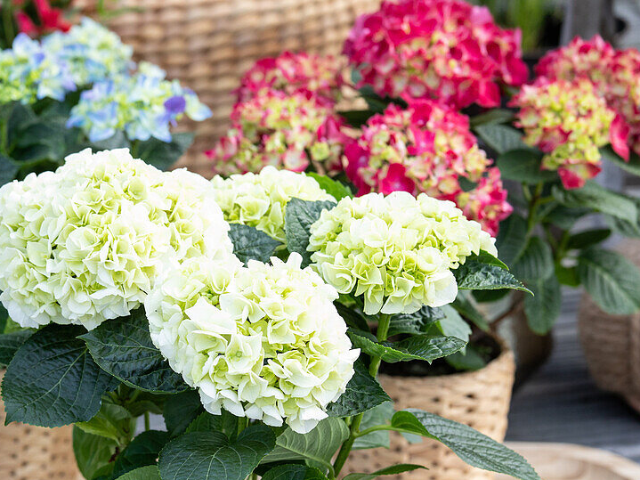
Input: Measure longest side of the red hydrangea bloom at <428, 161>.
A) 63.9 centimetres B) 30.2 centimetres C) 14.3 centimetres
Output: C)
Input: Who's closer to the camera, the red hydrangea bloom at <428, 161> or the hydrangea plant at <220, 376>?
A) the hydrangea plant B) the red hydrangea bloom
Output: A)
